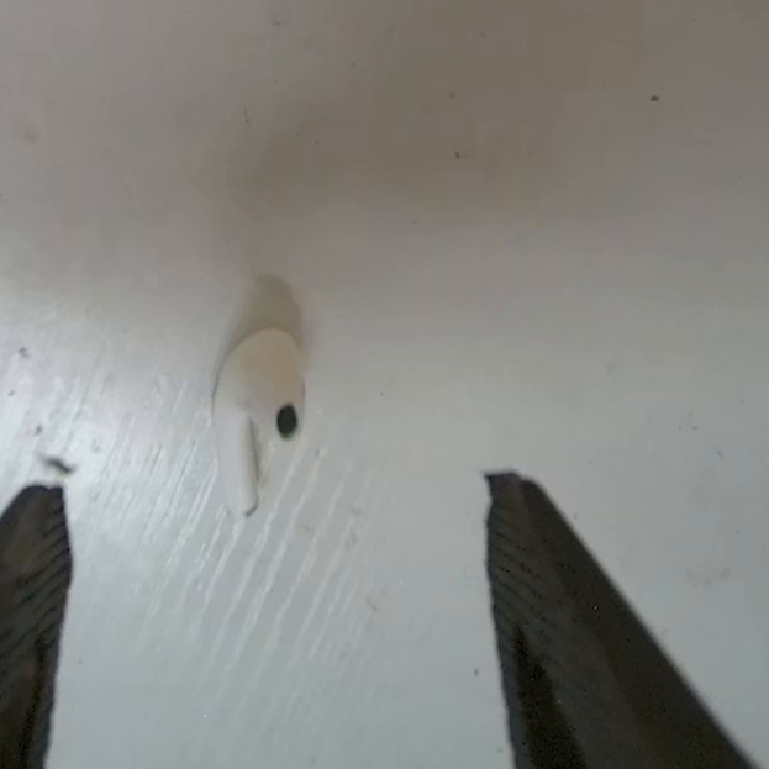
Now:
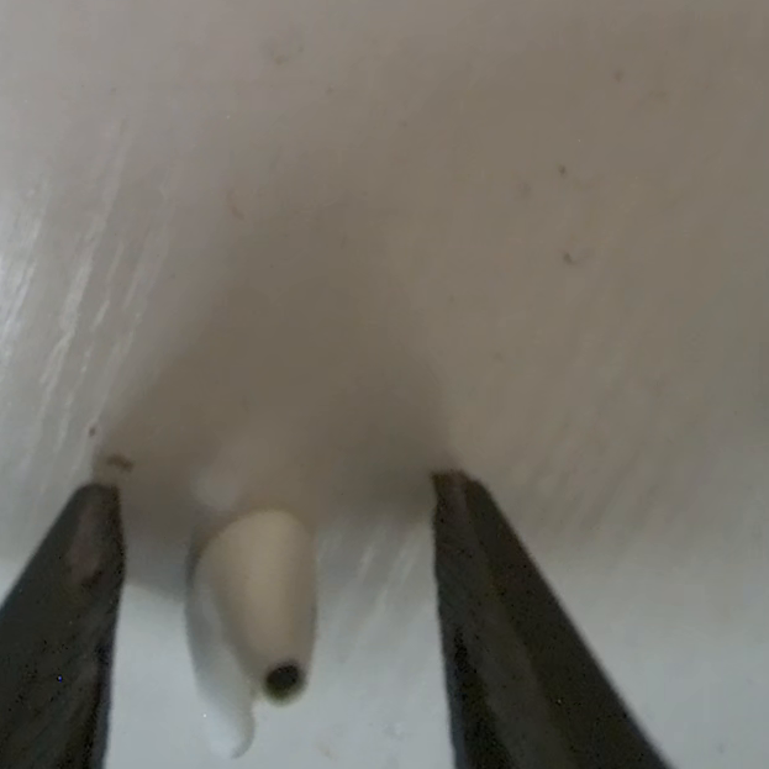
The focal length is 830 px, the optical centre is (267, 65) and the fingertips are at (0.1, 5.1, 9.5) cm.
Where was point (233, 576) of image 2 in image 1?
[251, 365]
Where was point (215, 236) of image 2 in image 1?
[235, 139]
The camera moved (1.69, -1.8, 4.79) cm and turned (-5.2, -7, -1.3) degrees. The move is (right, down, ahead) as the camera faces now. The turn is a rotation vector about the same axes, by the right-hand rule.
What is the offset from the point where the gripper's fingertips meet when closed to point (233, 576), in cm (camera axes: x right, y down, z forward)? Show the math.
Match in image 1: (251, 365)
Lens distortion: small
Without the rotation = (251, 365) rotated by (5.2, 7, 1.3) degrees = (346, 284)
Shift in y = 284 − 576 = -292 px
Pixels from centre = 284 − 65 = 219 px
Depth = (focal length × move down − pixels from centre × move ahead) ÷ shift = (830 × (-1.8) − 219 × 4.79) ÷ (-292) = (-1494 − 1049.01) ÷ (-292) = -2543.01 ÷ (-292) = 8.7 cm
Right of the camera ≈ -0.4 cm
Down from the camera ≈ 5.0 cm
Offset = (right, down, depth) − fingertips = (-0.4, 5.0, 8.7) − (0.1, 5.1, 9.5) = (-0.5, -0.1, -0.8) cm
Between the fingers? yes
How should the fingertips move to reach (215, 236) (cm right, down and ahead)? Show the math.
Match in image 1: (235, 139)
Lens distortion: small
Without the rotation = (235, 139) rotated by (5.2, 7, 1.3) degrees = (336, 64)
Shift in y = 64 − 236 = -172 px
Pixels from centre = 64 − 65 = -1 px
Depth = (focal length × move down − pixels from centre × move ahead) ÷ shift = (830 × (-1.8) − (-1) × 4.79) ÷ (-172) = (-1494 − (-4.79)) ÷ (-172) = -1489.21 ÷ (-172) = 8.7 cm
Right of the camera = (x − centre x) × depth ÷ focal length = (215 − 267) × 8.7 ÷ 830 = -0.5 cm
Down from the camera = (y − centre y) × depth ÷ focal length = (236 − 65) × 8.7 ÷ 830 = 1.8 cm
Offset = (right, down, depth) − fingertips = (-0.5, 1.8, 8.7) − (0.1, 5.1, 9.5) = (-0.6, -3.3, -0.8) cm
Between the fingers? no
